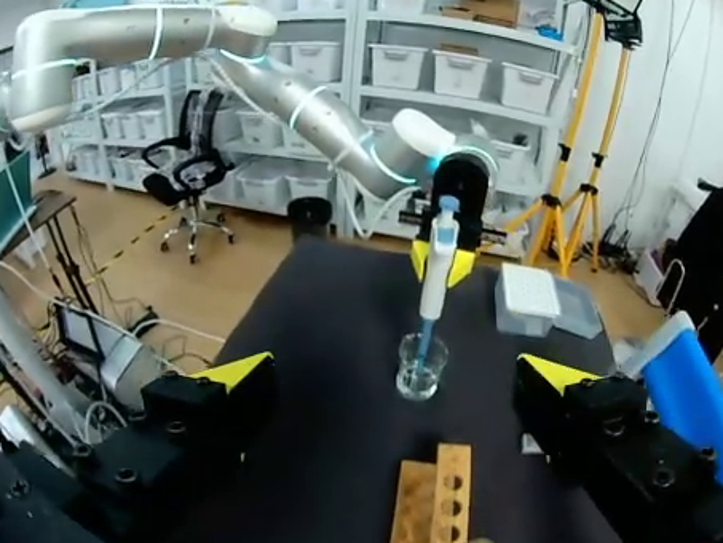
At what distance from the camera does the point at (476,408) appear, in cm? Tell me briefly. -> Seen from the camera, the point at (476,408) lies at a depth of 44 cm.
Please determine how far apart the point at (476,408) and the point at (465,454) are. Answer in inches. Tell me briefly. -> As the crow flies, the point at (476,408) to the point at (465,454) is 6 in.
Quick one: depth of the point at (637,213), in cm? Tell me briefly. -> The point at (637,213) is at a depth of 192 cm.
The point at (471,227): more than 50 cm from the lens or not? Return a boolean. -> false
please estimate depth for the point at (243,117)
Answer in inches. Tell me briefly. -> The point at (243,117) appears at a camera distance of 72 in.
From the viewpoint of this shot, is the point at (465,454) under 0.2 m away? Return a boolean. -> false
